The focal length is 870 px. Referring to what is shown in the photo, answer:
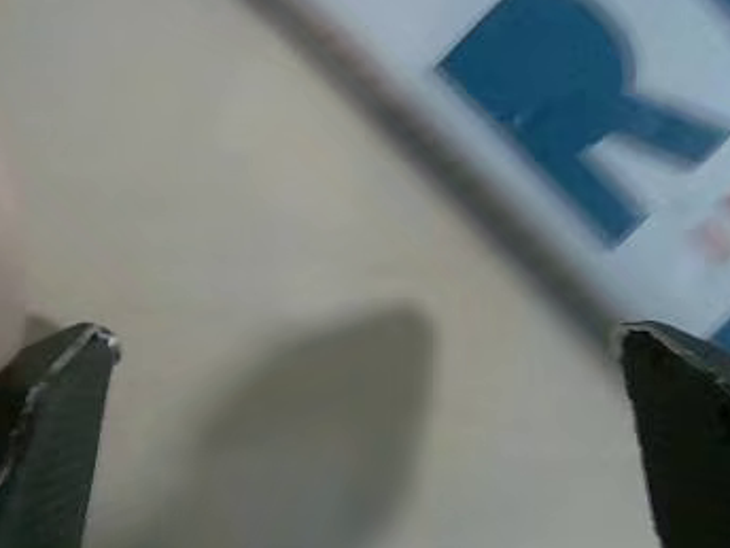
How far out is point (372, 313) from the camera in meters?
0.13

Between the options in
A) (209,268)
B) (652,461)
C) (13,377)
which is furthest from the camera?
(209,268)

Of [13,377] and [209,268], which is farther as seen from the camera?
[209,268]

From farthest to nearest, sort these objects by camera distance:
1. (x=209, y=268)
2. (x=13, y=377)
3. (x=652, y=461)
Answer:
(x=209, y=268) > (x=652, y=461) > (x=13, y=377)

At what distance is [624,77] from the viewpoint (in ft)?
0.42

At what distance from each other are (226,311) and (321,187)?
2.2 centimetres

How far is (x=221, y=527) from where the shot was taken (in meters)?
0.13

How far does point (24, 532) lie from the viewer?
0.07 meters

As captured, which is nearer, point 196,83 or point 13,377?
point 13,377

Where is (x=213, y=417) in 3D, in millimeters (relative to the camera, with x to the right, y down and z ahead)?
(-22, 21, 124)

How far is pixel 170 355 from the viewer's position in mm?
121

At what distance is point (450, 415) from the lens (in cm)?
13.1

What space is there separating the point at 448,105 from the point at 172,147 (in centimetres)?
4.0

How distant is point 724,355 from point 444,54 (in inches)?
2.27

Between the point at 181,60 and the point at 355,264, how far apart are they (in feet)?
0.12

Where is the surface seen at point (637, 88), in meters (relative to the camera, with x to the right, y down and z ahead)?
(0.040, -0.027, 0.128)

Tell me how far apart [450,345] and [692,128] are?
48 mm

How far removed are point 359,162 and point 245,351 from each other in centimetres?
3.2

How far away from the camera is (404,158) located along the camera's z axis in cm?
12.6

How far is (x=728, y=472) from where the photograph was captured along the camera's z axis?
0.08 meters

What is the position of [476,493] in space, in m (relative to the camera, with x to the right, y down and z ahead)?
(0.017, 0.034, 0.133)

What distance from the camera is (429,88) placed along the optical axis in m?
0.12

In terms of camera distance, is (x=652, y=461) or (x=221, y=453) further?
(x=221, y=453)
